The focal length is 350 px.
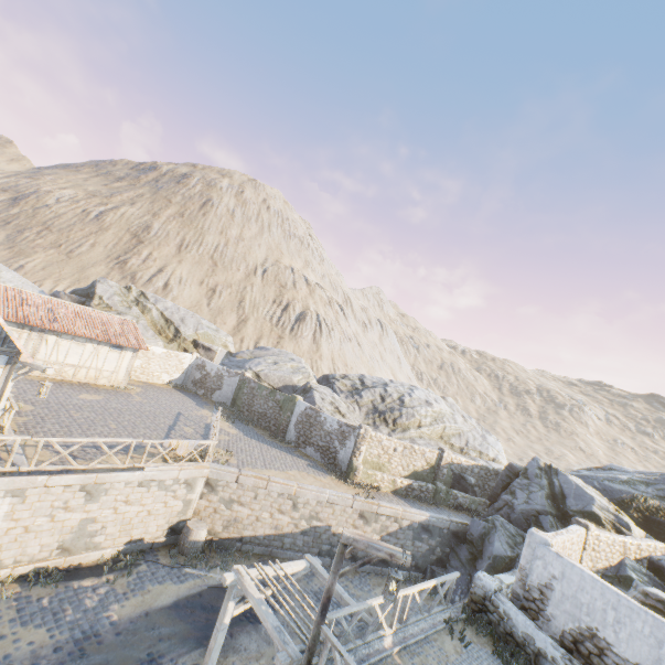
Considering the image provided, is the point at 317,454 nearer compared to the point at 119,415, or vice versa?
the point at 119,415

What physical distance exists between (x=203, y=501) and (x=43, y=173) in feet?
315

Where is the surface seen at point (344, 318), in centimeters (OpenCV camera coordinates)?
(254, -312, 7603)

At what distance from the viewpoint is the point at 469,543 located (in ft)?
63.0

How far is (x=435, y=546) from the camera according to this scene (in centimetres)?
1957

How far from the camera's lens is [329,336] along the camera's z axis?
2519 inches

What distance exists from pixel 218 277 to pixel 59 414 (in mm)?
49215

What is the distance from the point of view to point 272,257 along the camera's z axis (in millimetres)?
78207

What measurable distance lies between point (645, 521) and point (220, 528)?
917 inches

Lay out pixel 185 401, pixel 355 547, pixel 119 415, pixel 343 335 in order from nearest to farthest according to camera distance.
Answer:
pixel 355 547, pixel 119 415, pixel 185 401, pixel 343 335

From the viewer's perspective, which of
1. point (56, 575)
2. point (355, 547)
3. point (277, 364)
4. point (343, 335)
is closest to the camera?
point (355, 547)

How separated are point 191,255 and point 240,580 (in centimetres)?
6237

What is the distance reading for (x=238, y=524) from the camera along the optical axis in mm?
16604

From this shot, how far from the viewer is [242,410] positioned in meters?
28.4

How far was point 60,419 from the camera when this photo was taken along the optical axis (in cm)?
1602

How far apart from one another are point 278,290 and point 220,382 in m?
39.8

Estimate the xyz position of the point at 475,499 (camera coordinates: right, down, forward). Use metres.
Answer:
(9.32, 10.84, 23.25)

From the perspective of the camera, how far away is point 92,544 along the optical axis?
42.5 feet

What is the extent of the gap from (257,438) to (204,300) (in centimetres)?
3904

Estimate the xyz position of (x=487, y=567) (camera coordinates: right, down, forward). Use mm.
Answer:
(7515, 11369, 17339)

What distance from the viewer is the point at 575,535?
46.4ft

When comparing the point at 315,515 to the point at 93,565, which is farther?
the point at 315,515

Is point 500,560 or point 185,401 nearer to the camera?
point 500,560
